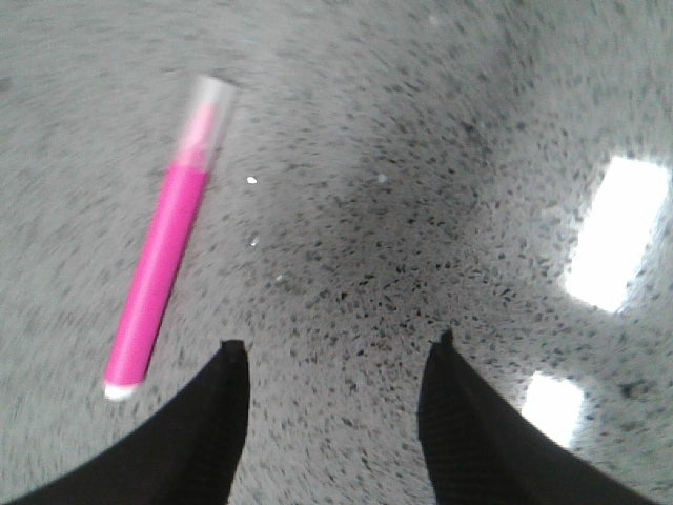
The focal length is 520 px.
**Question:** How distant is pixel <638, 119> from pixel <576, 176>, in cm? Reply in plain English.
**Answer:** As the crow flies, pixel <576, 176> to pixel <638, 119> is 2.4 cm.

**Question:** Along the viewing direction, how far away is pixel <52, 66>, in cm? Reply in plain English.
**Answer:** Pixel <52, 66> is at a depth of 23.5 cm.

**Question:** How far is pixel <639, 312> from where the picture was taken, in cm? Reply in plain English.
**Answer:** The z-distance from the camera to pixel <639, 312> is 16.5 cm.

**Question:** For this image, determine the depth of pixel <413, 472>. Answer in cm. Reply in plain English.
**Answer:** The distance from the camera to pixel <413, 472> comes out to 19.2 cm.

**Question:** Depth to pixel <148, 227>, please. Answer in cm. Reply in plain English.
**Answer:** Relative to the camera, pixel <148, 227> sits at a depth of 22.4 cm.

